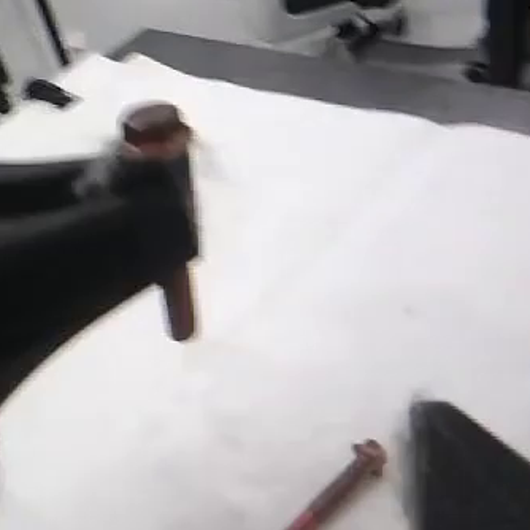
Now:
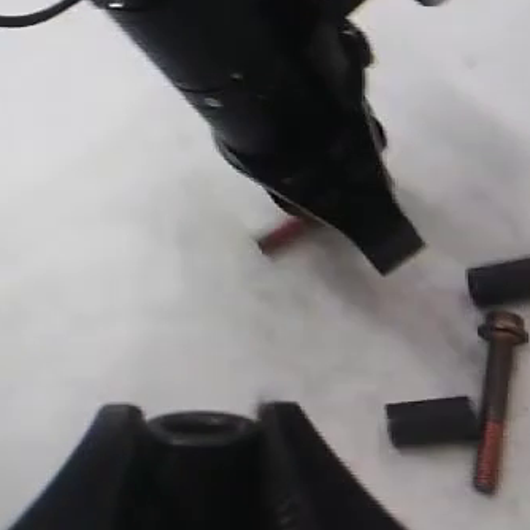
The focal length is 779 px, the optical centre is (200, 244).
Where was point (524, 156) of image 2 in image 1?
[478, 384]
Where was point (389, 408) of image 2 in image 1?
out of view
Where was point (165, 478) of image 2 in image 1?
moved
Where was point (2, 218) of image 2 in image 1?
out of view
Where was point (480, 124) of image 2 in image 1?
[429, 361]
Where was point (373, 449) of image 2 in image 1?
out of view
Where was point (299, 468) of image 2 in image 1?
on the gripper
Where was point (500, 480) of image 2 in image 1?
out of view
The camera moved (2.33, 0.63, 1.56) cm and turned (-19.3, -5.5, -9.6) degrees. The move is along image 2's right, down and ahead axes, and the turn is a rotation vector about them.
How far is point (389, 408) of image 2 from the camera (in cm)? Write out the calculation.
Same point in image 1: out of view, so can't triangulate
Estimated depth ~ 32.5 cm
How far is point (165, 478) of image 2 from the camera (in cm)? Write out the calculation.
Same point in image 1: it moved, so can't triangulate
Estimated depth ~ 10.5 cm
